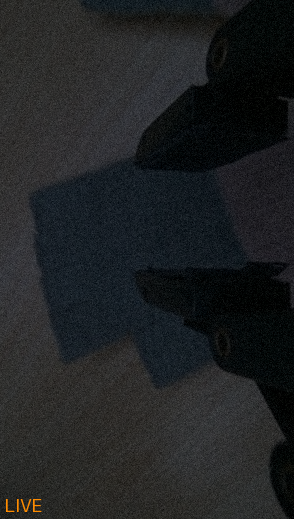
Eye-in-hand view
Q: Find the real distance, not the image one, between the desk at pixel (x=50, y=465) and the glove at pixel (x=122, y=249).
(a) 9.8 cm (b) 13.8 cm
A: b
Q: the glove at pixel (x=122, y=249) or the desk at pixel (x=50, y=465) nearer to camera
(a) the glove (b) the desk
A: a
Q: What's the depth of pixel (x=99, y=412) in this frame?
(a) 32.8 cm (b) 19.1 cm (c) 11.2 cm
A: b
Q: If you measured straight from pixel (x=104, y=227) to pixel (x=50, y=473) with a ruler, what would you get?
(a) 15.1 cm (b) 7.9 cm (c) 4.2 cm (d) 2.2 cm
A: a
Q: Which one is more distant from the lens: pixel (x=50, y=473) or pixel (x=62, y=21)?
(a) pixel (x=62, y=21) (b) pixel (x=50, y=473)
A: b
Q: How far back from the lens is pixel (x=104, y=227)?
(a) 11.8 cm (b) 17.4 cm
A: b
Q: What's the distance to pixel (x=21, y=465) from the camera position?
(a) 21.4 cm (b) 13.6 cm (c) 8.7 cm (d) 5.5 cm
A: a
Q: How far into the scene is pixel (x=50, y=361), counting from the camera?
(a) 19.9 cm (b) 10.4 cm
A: a
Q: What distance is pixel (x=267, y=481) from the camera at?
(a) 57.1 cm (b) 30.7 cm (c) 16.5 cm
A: c
